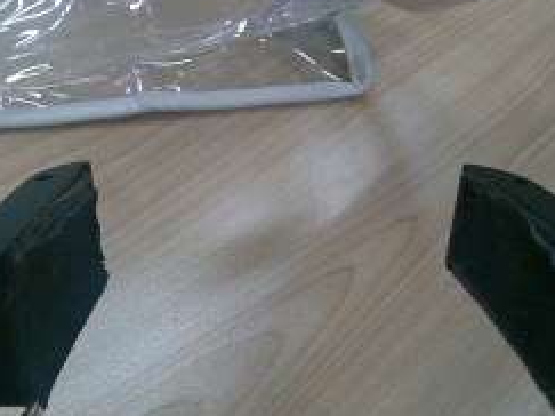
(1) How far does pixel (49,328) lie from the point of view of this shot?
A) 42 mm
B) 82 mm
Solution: B)
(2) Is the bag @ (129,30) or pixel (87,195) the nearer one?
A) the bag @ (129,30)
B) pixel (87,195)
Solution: B)
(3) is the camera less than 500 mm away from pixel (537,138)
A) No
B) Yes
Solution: B)
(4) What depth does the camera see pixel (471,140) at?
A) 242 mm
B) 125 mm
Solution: A)
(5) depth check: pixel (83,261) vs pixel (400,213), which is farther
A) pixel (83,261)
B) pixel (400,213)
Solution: B)
